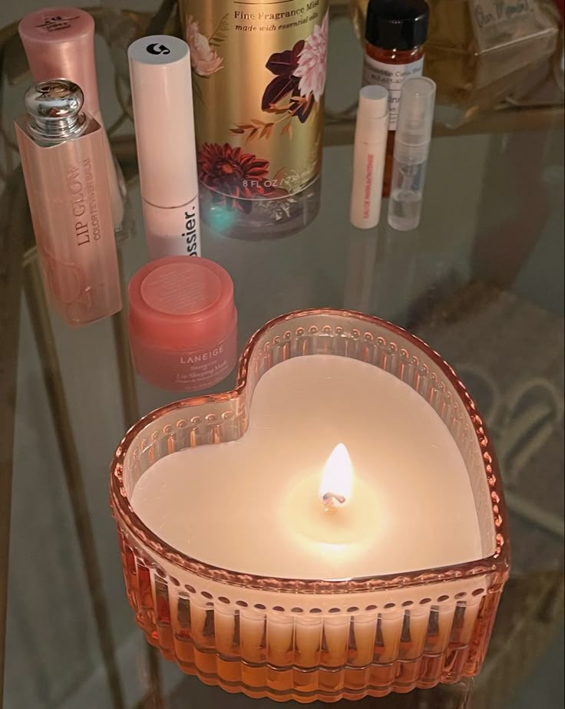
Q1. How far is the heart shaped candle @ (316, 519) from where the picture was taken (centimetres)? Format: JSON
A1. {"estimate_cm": 43.9}

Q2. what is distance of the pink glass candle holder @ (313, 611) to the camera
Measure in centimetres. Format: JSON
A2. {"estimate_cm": 40.1}

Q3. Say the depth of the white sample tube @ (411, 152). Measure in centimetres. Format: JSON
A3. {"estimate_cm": 54.7}

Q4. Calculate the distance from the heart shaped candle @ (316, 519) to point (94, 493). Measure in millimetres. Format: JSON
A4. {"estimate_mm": 84}

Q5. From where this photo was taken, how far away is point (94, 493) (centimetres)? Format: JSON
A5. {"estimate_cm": 48.3}

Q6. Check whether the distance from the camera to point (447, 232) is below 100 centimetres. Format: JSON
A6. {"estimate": true}

